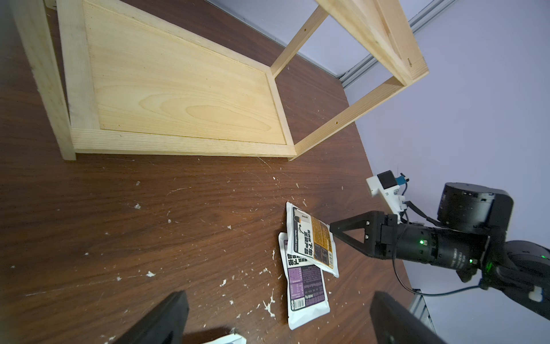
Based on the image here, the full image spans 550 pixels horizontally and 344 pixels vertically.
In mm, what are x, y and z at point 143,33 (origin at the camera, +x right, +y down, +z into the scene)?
(-163, -175, 237)

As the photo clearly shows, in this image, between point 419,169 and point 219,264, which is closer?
point 219,264

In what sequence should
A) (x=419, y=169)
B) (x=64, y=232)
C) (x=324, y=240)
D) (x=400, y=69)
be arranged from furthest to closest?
(x=419, y=169), (x=324, y=240), (x=400, y=69), (x=64, y=232)

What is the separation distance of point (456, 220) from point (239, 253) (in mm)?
296

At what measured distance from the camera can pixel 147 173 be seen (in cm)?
21.5

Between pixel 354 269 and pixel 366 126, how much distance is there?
0.47 m

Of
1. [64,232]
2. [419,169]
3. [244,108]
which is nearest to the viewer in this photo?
[64,232]

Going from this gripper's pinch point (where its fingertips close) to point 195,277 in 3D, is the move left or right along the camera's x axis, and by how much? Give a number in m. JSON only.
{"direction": "left", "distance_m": 0.089}

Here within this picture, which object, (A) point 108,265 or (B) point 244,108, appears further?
(B) point 244,108

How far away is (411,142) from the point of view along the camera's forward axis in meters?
0.59

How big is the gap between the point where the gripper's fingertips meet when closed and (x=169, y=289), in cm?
15.7

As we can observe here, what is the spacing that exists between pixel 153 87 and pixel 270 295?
28.8cm

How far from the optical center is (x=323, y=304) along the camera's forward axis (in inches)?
12.36

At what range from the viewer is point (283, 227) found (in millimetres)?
318

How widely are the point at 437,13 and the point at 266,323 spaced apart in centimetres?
82.1

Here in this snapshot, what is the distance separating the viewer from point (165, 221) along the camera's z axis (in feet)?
0.70

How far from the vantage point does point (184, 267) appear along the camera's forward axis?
212mm

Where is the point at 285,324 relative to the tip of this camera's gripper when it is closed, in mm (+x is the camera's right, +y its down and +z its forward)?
(14, 131, 174)

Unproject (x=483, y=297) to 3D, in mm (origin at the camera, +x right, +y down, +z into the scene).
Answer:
(540, 269, 496)

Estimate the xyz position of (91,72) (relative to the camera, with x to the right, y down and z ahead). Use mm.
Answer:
(-182, -105, 190)

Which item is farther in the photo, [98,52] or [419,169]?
[419,169]

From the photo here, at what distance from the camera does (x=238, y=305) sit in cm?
23.6

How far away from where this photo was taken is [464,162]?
518 mm

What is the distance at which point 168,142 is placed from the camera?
21.7 centimetres

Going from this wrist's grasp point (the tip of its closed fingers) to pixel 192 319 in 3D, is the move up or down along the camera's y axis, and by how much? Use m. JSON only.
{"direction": "down", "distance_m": 0.082}

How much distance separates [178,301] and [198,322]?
0.488ft

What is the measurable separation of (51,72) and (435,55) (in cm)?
78.2
